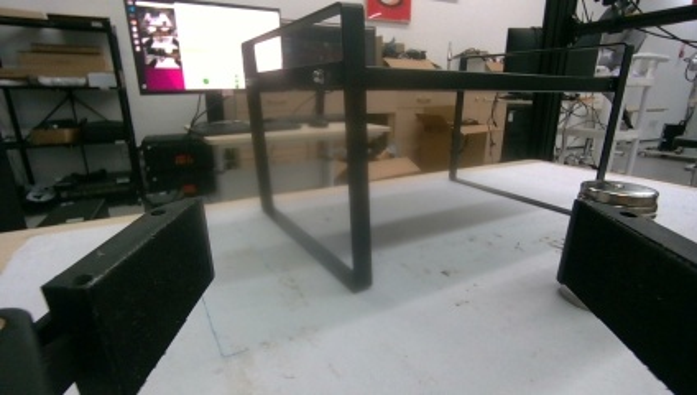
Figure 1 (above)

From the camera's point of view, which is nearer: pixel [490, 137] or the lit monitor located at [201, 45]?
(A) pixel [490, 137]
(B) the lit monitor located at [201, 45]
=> B
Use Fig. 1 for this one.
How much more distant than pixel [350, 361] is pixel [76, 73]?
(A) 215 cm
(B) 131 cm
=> A
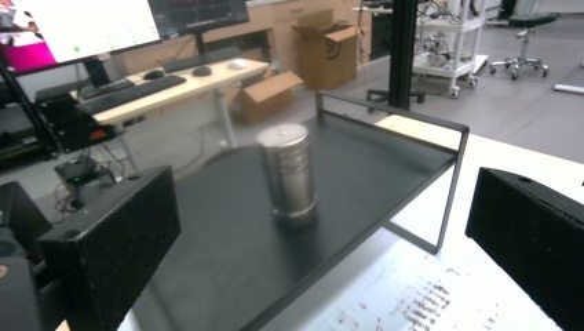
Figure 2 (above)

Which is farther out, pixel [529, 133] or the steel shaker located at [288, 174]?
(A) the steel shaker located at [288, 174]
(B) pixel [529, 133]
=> B
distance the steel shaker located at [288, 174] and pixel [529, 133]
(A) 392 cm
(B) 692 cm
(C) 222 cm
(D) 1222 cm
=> C
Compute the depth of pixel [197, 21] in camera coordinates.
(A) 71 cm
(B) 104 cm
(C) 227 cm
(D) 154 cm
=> D
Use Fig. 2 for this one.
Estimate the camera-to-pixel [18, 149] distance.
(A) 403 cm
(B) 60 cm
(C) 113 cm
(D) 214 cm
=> D
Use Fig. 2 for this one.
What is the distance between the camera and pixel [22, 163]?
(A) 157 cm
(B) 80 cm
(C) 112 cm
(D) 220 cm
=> D
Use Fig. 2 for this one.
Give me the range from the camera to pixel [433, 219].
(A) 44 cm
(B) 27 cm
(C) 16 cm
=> A
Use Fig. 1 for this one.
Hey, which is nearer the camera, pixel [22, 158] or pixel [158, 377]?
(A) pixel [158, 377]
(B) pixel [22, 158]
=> A
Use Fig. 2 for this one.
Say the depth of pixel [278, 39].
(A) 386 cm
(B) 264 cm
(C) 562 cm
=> B
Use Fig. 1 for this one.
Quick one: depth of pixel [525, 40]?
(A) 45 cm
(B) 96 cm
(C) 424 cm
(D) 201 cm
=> D
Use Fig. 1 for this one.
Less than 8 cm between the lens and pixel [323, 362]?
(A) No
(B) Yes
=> A
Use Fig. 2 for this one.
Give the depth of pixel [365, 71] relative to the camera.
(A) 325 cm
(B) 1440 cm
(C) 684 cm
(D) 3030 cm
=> A
